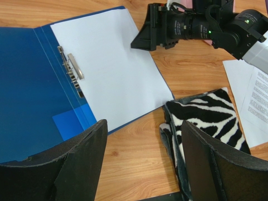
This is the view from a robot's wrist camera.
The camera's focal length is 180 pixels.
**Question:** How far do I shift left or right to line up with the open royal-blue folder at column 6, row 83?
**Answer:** Left: 308 millimeters

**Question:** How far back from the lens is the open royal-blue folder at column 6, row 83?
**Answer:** 395 millimeters

